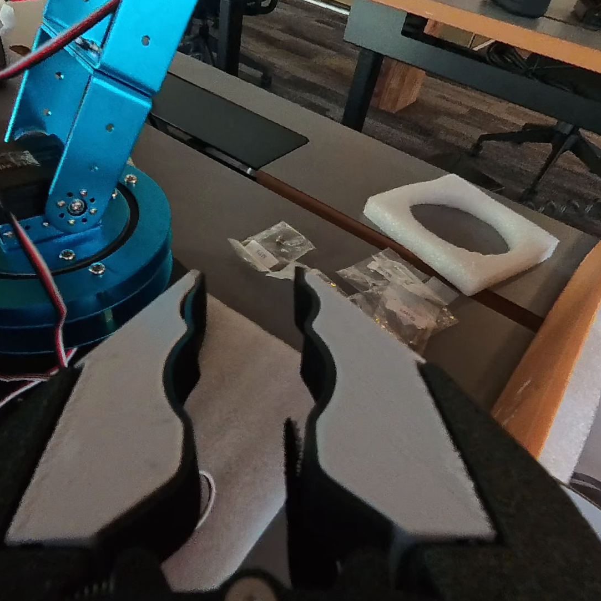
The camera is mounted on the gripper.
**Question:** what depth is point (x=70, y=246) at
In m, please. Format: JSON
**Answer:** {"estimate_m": 0.187}

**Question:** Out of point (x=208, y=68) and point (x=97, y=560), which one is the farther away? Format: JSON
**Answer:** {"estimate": "point (x=208, y=68)"}

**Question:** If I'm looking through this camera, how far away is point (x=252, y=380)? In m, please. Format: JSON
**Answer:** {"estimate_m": 0.251}

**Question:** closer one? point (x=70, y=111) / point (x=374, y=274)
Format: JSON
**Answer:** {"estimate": "point (x=70, y=111)"}

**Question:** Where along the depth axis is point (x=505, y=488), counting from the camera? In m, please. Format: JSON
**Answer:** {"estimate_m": 0.071}

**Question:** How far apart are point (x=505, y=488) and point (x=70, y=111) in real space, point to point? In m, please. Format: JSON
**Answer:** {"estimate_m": 0.227}

